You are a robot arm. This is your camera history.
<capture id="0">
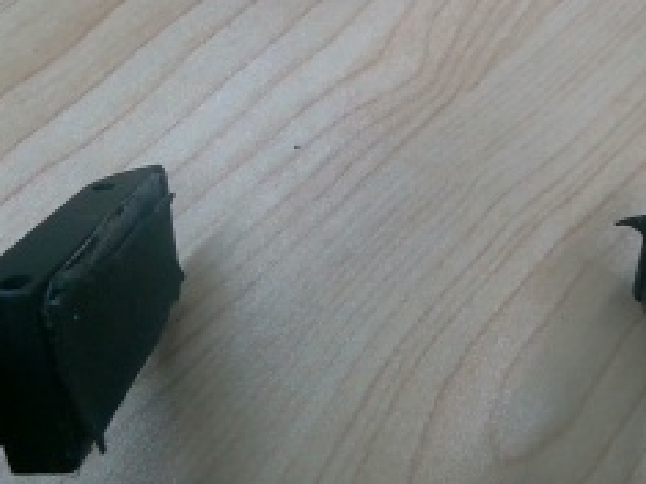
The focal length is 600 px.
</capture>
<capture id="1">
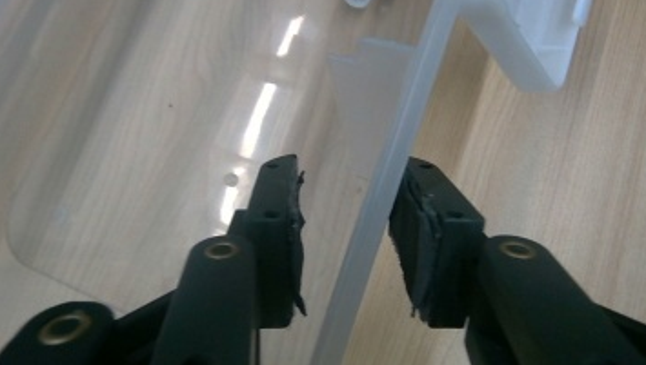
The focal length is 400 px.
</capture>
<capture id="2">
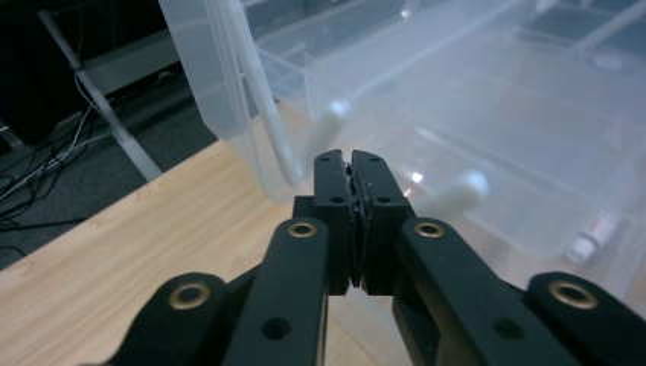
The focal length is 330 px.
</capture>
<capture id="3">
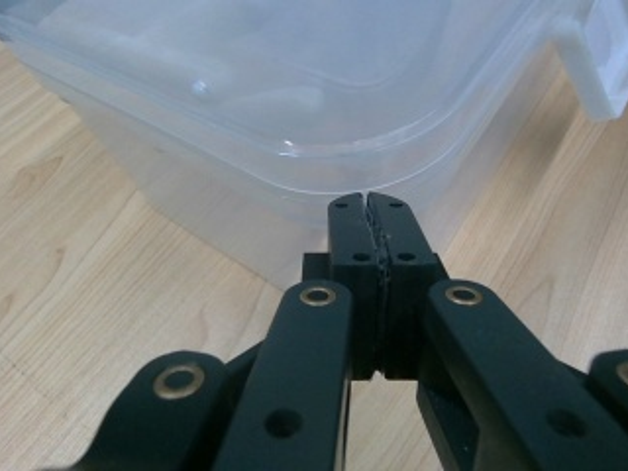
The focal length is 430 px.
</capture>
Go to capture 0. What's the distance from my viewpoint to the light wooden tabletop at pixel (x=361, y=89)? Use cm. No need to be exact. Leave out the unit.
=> 12
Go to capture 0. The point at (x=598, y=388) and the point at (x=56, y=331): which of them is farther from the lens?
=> point at (x=598, y=388)
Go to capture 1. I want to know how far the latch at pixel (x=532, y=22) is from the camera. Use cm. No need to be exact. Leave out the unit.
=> 12
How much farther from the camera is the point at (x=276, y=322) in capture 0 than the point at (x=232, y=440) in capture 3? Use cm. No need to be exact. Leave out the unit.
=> 5
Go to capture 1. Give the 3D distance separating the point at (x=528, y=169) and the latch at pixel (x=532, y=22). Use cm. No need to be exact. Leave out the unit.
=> 7
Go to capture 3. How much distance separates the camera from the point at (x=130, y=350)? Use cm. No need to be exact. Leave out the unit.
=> 20
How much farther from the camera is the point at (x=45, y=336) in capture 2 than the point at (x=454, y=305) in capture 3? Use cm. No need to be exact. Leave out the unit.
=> 20
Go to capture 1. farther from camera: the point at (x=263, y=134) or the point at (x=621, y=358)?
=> point at (x=263, y=134)
